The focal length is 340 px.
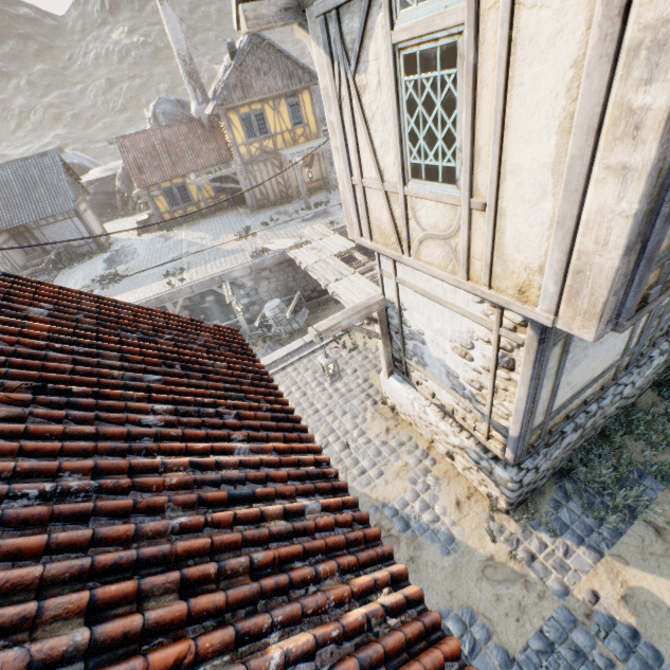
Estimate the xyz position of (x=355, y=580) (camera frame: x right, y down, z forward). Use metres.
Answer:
(0.15, 1.84, 2.53)

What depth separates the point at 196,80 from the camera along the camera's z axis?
22.3 m

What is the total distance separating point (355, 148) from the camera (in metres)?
4.59

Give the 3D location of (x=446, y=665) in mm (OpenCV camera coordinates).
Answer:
(750, 2225, 2276)

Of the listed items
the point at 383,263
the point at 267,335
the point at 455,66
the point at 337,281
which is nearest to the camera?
the point at 455,66

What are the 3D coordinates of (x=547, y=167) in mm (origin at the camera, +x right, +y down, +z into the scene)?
(1678, -1318, 2669)

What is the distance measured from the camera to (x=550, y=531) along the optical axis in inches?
211

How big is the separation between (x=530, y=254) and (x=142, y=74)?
10087 cm

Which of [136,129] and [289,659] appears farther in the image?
[136,129]

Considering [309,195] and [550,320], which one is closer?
[550,320]

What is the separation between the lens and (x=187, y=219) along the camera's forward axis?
2436 centimetres

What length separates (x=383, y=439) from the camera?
7295 millimetres

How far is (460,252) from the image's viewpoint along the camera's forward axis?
3.82m

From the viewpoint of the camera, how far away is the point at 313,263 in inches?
564

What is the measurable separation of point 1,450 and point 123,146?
88.9ft

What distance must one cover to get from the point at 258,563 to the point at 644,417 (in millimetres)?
7534

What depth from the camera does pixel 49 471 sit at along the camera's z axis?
2221 millimetres

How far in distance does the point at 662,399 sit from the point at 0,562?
957 cm

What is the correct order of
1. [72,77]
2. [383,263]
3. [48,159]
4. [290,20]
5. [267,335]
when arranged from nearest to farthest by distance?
1. [290,20]
2. [383,263]
3. [267,335]
4. [48,159]
5. [72,77]

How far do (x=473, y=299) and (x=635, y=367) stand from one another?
14.2 feet

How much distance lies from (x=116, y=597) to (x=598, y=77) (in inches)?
162

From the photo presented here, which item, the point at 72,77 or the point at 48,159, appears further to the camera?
the point at 72,77

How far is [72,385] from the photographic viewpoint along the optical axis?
3.09 metres
